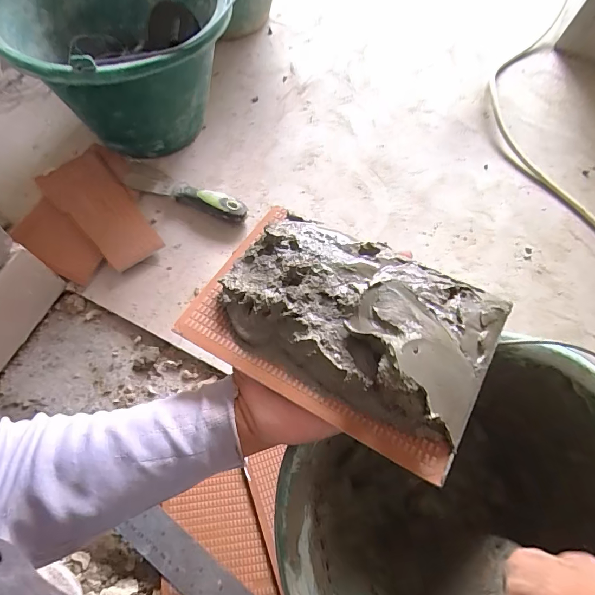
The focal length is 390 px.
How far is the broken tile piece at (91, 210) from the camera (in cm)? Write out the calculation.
Edge pixels: (64, 163), (142, 261)
Physical size ~ 17.1 cm
Size in the image = sqrt((142 - 64)**2 + (261 - 163)**2) = 125 px
Depth = focal length * physical size / size in the image = 390 * 17.1 / 125 = 53.4 cm
